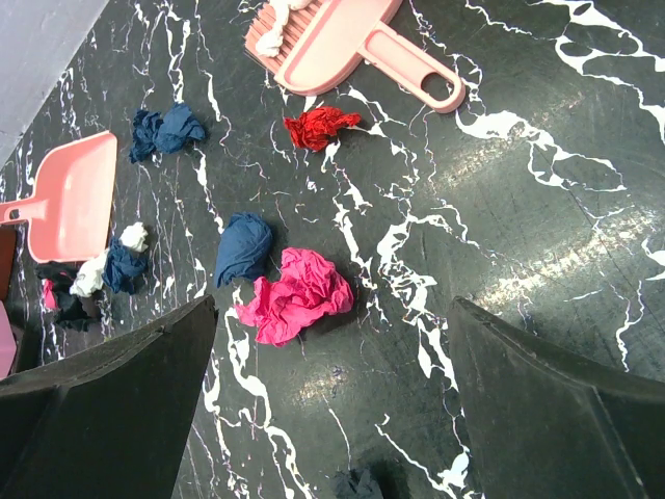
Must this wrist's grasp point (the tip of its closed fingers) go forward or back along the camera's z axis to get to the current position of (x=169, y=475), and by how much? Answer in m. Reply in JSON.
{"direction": "back", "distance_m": 0.040}

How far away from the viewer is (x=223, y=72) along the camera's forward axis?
1.157 feet

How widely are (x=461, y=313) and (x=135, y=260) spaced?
0.329 meters

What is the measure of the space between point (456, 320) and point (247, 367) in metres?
0.192

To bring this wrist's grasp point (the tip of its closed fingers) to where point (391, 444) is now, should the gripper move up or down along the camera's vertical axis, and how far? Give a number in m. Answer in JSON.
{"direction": "down", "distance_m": 0.083}

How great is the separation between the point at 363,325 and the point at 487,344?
0.440ft

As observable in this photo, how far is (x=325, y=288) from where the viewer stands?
0.748 feet

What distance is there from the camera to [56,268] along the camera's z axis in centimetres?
41.7

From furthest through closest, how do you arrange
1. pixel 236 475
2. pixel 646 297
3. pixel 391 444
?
1. pixel 236 475
2. pixel 391 444
3. pixel 646 297

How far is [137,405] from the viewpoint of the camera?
0.091 metres

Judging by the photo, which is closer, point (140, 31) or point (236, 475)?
point (236, 475)

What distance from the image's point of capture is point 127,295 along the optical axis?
15.51 inches

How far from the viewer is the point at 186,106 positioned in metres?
0.352

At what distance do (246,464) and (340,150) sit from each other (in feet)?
0.724

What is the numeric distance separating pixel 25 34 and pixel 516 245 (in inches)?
25.82

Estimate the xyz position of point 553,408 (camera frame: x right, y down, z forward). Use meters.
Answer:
(0.042, 0.029, 0.077)

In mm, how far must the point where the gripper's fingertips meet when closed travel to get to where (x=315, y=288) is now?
81

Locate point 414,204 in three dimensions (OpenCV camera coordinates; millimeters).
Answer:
(46, -28, 230)

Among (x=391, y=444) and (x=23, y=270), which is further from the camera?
(x=23, y=270)

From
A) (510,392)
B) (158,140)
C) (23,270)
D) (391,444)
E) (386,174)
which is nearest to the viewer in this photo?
(510,392)

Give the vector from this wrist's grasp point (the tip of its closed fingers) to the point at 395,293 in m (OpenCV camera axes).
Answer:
(0.036, 0.003, 0.080)

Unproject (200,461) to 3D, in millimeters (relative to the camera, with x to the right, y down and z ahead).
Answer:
(-100, 156, 303)

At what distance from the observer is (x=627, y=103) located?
177 millimetres

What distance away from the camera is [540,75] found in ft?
0.653

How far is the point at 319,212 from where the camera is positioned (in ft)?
0.882

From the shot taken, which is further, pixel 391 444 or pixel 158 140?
pixel 158 140

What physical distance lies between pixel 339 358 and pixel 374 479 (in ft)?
0.221
